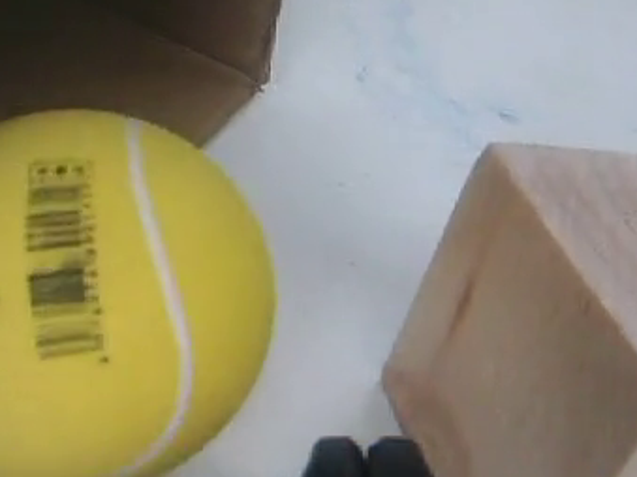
**Question:** Not the pixel distance, the real one: how far is the surface at (143, 312) from the surface at (480, 53)? Use a full sentence.
**Answer:** The direct distance between the surface at (143, 312) and the surface at (480, 53) works out to 27.4 cm.

**Question:** What distance separates the surface at (27, 156) from the yellow tennis ball seen at (66, 303)? Use a full sentence.
**Answer:** Going straight from the surface at (27, 156) to the yellow tennis ball seen at (66, 303) covers 2.3 cm.

**Question:** Compare the surface at (480, 53) with the surface at (508, 203): which one is closer to the camera? Use a full sentence.
**Answer:** Comparing the surface at (480, 53) with the surface at (508, 203), the nearer to the camera is the surface at (508, 203).

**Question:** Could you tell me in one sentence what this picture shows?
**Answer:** A yellow ball with a white curved line and a printed barcode sits near a pale wooden block and a brown cardboard-like object on a whitish surface, with dark gripper tips at the bottom edge.

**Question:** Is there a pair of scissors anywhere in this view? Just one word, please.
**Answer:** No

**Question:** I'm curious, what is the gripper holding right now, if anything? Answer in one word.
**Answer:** Nothing

